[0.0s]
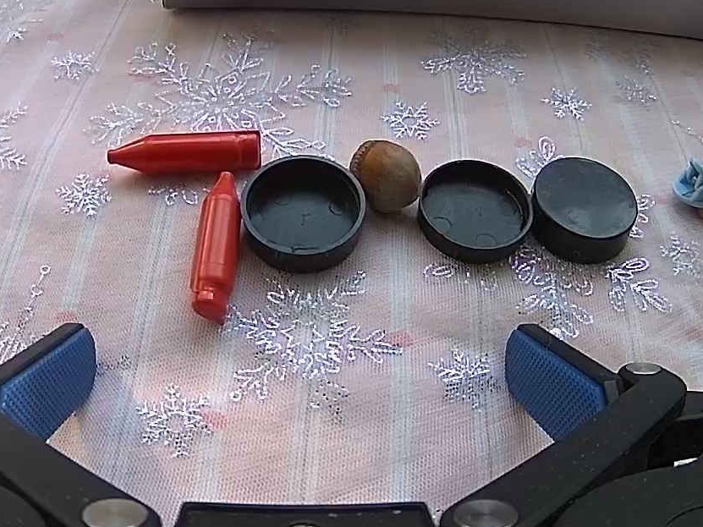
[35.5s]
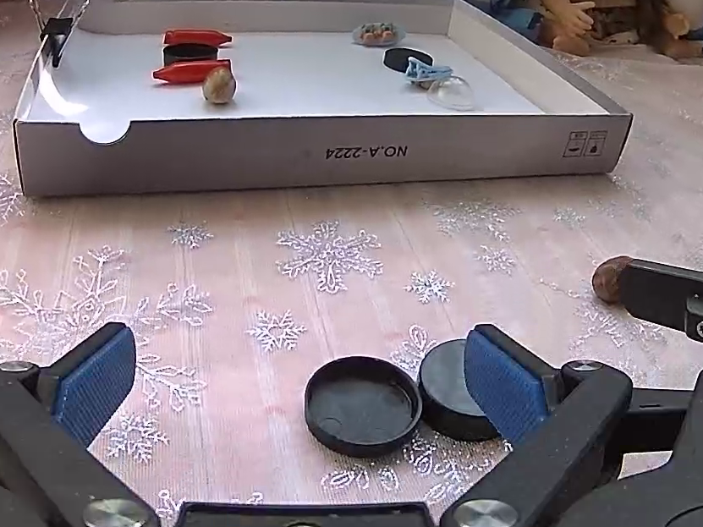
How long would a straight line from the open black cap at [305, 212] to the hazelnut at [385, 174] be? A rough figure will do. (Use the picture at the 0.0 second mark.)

1 inch

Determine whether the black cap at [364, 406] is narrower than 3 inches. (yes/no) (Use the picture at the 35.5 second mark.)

yes

